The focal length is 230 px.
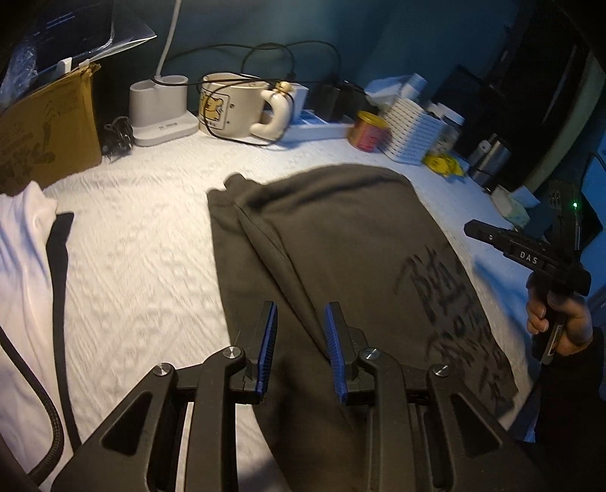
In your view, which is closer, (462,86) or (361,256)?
(361,256)

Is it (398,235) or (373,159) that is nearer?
(398,235)

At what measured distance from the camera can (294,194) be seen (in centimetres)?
21.0

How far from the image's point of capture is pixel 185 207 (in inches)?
7.61

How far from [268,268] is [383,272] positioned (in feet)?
0.323

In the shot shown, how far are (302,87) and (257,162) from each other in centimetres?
14.4

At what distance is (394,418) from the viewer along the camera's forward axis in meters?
0.047

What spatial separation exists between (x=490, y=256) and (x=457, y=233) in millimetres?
88

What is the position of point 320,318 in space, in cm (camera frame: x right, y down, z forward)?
(1.3, 4.5, 15.0)

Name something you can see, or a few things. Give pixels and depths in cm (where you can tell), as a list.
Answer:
- cardboard box (45, 128)
- dark olive-brown garment (341, 242): 19.1 cm
- black strip (59, 271)

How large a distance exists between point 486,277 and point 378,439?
347 millimetres

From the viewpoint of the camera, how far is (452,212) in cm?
34.6

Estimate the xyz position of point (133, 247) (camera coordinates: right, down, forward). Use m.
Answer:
(-0.136, -0.002, 0.153)

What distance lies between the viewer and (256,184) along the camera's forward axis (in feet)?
0.675

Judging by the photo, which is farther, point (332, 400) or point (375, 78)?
point (375, 78)

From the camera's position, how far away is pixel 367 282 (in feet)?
0.592

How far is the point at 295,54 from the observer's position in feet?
0.840

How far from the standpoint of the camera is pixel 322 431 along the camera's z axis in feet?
0.372
